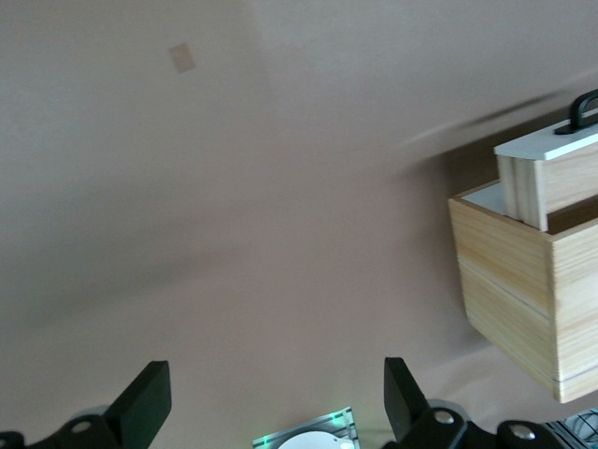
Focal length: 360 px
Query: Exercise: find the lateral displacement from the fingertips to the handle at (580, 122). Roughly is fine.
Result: 0.32 metres to the right
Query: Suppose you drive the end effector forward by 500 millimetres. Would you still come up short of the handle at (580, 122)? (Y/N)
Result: N
